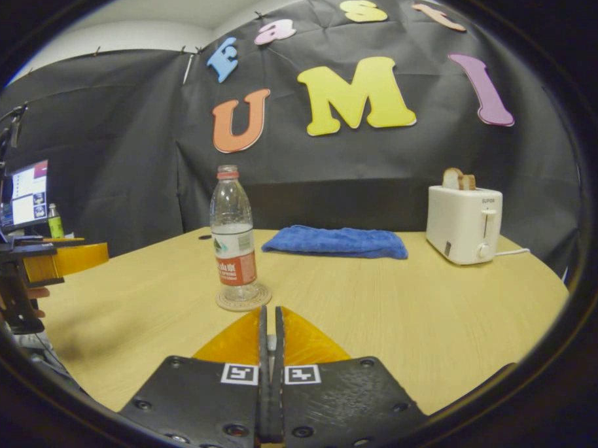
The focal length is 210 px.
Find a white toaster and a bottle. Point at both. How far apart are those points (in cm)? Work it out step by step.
White toaster: at (454, 223), depth: about 29.5 cm
Bottle: at (230, 213), depth: about 27.3 cm
Offset in the image plane: about 40.9 cm
Depth offset = 29.5 - 27.3 = 2.2 cm
Straight-line distance = sqrt(offset in the image plane^2 + depth offset^2) = sqrt(40.9^2 + 2.2^2) = 41.0 cm
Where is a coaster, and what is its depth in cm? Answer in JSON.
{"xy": [239, 306], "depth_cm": 28.5}
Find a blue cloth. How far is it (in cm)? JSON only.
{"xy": [335, 242], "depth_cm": 48.3}
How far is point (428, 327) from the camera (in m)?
0.169
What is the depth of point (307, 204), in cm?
69.0
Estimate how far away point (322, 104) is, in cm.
59.7
